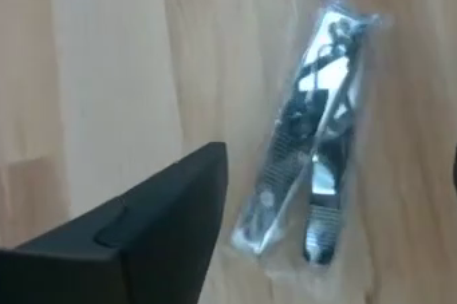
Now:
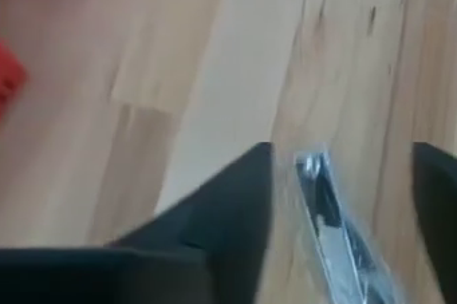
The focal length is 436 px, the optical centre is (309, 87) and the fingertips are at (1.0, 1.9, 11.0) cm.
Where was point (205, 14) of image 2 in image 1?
[39, 3]
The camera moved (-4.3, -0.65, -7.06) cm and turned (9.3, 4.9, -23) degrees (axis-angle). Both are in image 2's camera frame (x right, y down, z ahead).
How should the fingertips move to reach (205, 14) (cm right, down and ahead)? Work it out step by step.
Same point in image 1: (39, 3)
Lens distortion: small
Without the rotation = (39, 3) rotated by (-9.3, -4.9, 23) degrees = (39, -37)
Parallax in x = 39 − 205 = -166 px
Pixels from centre = 39 − 309 = -270 px
Depth = (focal length × move right − pixels from centre × move ahead) ÷ parallax = (436 × (-4.3) − (-270) × (-7.06)) ÷ (-166) = (-1874.8 − 1906.2) ÷ (-166) = -3781 ÷ (-166) = 22.8 cm
Right of the camera = (x − centre x) × depth ÷ focal length = (205 − 309) × 22.8 ÷ 436 = -5.4 cm
Down from the camera = (y − centre y) × depth ÷ focal length = (14 − 87) × 22.8 ÷ 436 = -3.8 cm
From the fingertips = (right, down, depth) − fingertips = (-5.4, -3.8, 22.8) − (1.0, 1.9, 11.0) = (-6.4, -5.7, 11.8) cm
Between the fingers? no
